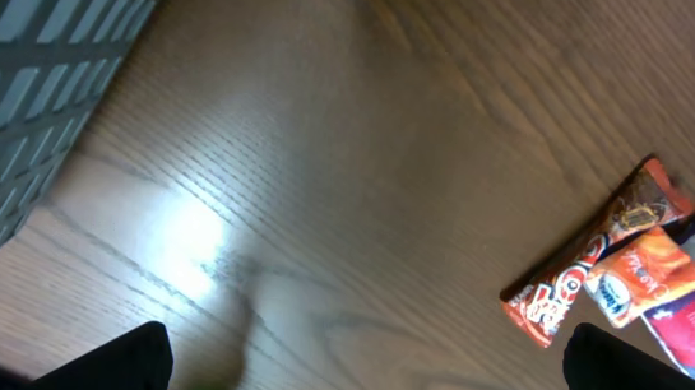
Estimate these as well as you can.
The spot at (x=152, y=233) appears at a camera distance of 31.7 centimeters.
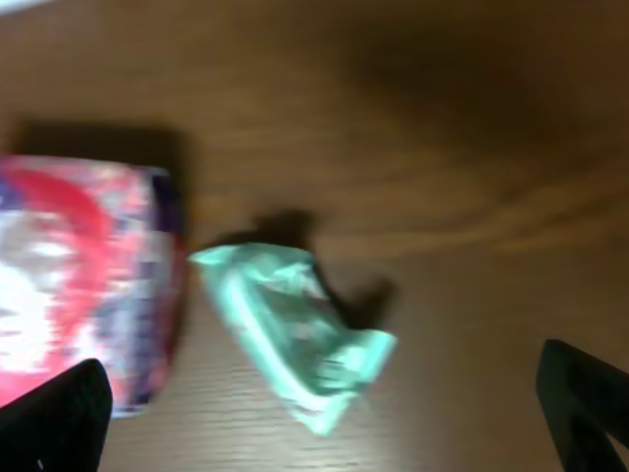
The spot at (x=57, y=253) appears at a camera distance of 20.4 centimeters.
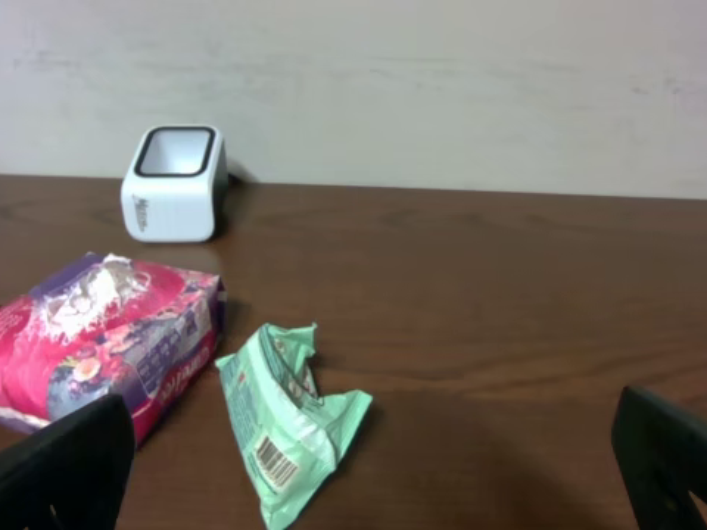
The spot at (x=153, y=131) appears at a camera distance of 50.9 centimeters.
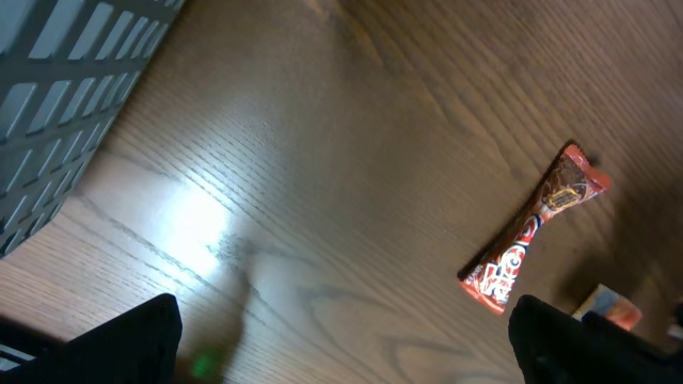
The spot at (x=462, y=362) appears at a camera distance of 40.4 centimeters.
